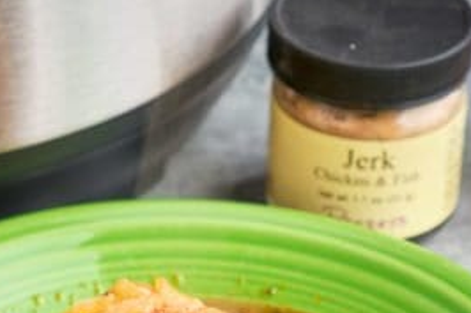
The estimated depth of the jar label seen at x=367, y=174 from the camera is 78.5 cm.
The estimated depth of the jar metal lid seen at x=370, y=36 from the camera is 78.4 cm.
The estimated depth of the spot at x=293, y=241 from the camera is 75.1 cm.
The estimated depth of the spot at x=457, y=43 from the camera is 77.6 cm.
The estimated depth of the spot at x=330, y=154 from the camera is 78.5 cm.
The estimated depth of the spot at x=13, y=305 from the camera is 73.8 cm.
